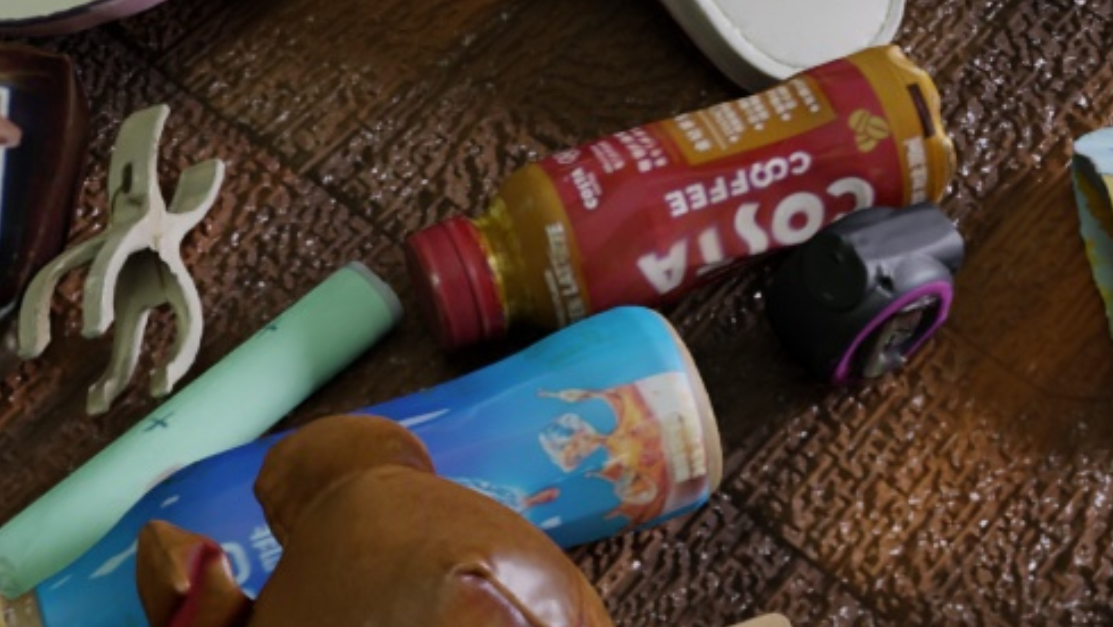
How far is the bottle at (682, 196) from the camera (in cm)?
66.8
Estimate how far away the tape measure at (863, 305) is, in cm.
65.1
